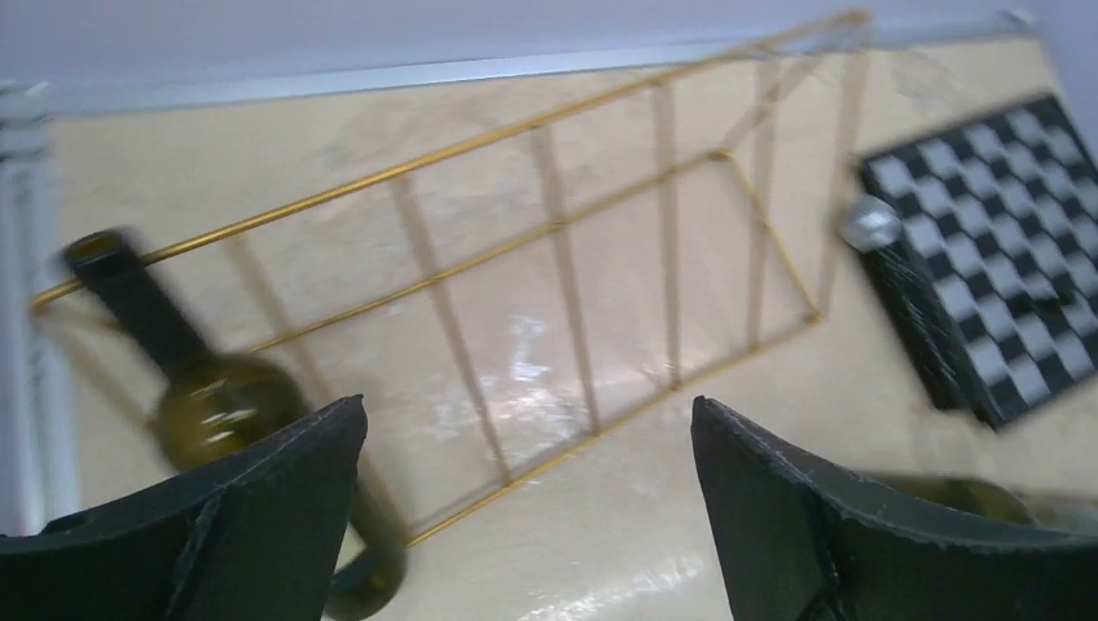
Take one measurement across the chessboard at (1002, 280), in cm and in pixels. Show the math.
True size ~ 31.3 cm
Edges: (948, 128), (1046, 401)
Size in pixels = sqrt((1046 - 948)**2 + (401 - 128)**2) = 290 px
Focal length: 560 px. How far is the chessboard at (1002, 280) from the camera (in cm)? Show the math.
Distance = focal length * true size / size in pixels = 560 * 31.3 / 290 = 60.4 cm
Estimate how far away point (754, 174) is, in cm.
58.2
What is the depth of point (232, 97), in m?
0.492
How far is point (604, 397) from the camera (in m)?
0.498
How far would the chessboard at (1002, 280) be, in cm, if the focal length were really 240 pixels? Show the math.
Distance = focal length * true size / size in pixels = 240 * 31.3 / 290 = 25.9 cm
